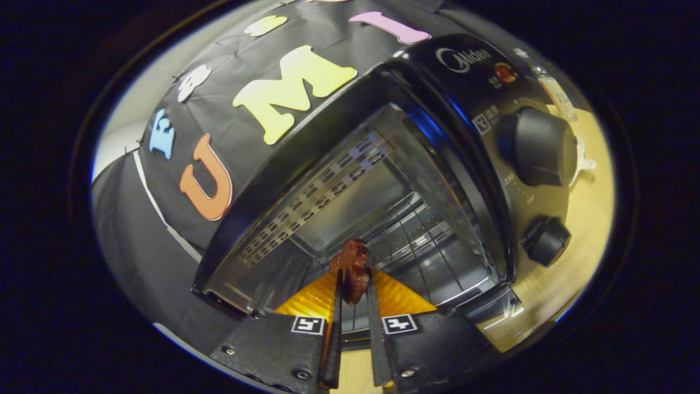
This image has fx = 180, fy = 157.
**Question:** I'd like to know the distance between the toaster oven at (383, 180) and point (329, 235). Roughly is fine. Use a full sentence.
**Answer:** A string stretched from the toaster oven at (383, 180) to point (329, 235) would measure 16 cm.

**Question:** How much greater is the camera distance to point (228, 191) than to point (387, 322)? Roughly is fine. Use a full sentence.
**Answer:** How much farther point (228, 191) is than point (387, 322) from the camera: 43 cm.

**Question:** Estimate the distance that separates point (387, 322) and point (288, 121). Roughly is fine. Use a full sentence.
**Answer:** The actual distance between point (387, 322) and point (288, 121) is close to 53 cm.

**Question:** Does the toaster oven at (383, 180) fall at a range of less than 10 cm from the camera? True or false?
**Answer:** False.

**Question:** Need depth of point (378, 174) from the camera. Roughly is fine. Tell me briefly.
**Answer:** The camera is separated from point (378, 174) by 29 cm.

**Question:** What is the distance between the camera and point (329, 235)? Roughly is fine. Use a full sentence.
**Answer:** Relative to the camera, point (329, 235) sits at a depth of 33 cm.

**Question:** distance from camera to point (257, 289)? Roughly is fine. Use a full sentence.
**Answer:** From where the picture was taken, point (257, 289) is about 18 cm away.

